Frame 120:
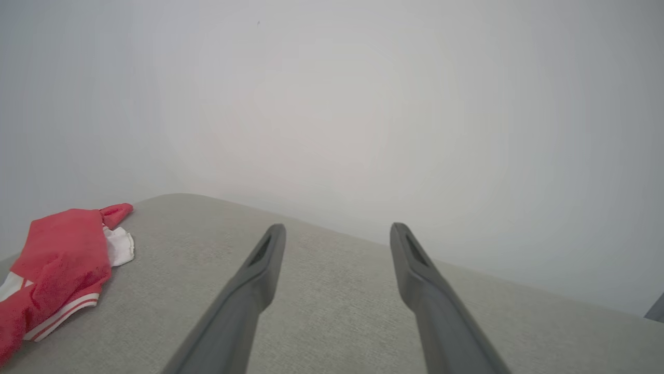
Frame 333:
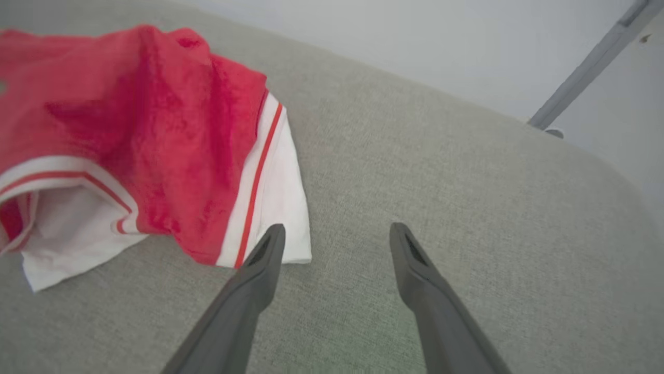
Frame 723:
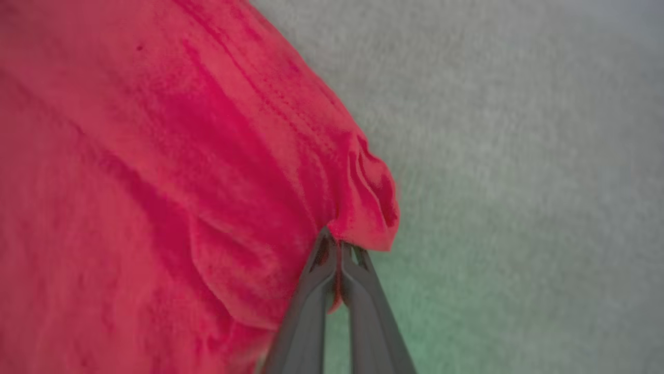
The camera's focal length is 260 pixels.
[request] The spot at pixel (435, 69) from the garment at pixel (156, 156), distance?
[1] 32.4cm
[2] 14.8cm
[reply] [2]
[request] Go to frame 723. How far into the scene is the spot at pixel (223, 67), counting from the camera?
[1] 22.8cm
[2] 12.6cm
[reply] [2]
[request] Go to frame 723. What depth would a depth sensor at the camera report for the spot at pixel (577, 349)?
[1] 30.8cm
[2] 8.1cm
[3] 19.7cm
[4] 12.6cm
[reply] [4]
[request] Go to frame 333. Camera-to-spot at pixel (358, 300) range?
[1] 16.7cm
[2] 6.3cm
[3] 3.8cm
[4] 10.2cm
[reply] [1]
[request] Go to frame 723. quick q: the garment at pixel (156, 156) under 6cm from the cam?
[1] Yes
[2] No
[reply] [2]
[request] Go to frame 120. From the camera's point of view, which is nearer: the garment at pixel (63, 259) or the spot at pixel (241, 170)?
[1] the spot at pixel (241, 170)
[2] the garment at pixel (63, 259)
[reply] [2]
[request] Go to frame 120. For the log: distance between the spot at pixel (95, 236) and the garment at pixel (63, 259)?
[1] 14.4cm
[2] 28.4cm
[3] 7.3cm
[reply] [3]
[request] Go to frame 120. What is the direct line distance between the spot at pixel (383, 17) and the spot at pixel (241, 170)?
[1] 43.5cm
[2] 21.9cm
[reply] [1]
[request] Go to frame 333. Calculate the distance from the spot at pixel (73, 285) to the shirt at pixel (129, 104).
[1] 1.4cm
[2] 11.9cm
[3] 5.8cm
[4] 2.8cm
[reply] [2]
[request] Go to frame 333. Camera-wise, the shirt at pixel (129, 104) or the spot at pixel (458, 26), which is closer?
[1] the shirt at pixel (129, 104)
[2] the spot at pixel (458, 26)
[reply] [1]
